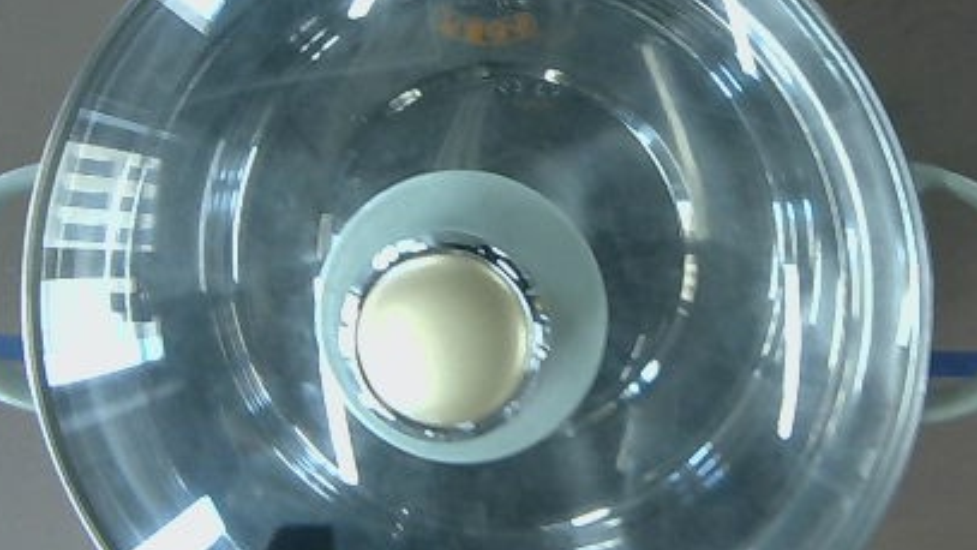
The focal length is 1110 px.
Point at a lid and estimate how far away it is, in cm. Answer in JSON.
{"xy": [474, 231], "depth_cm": 24.6}
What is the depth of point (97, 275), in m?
0.309
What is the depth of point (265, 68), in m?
0.321
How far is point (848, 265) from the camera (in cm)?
31.0
